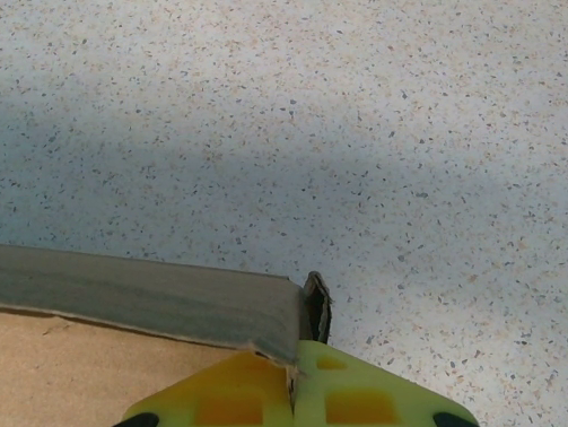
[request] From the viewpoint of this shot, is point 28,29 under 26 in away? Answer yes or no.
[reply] Yes
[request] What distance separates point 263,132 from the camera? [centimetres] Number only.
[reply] 30.2
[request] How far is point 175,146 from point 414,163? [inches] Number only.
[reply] 6.3
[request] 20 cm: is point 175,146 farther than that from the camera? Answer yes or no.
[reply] Yes
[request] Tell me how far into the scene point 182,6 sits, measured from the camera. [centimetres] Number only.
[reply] 34.0
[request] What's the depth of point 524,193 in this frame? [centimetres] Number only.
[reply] 27.9
